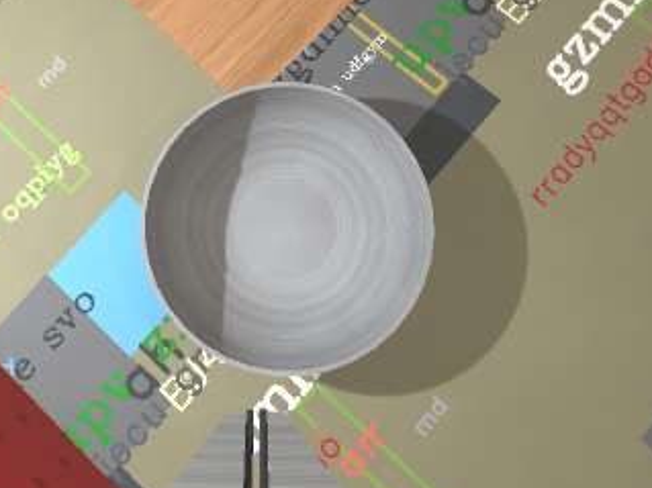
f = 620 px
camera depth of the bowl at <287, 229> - 0.418 meters.
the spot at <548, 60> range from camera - 0.434 meters.
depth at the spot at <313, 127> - 0.401 meters.
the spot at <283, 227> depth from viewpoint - 0.418 meters.
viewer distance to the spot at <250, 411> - 0.109 meters.
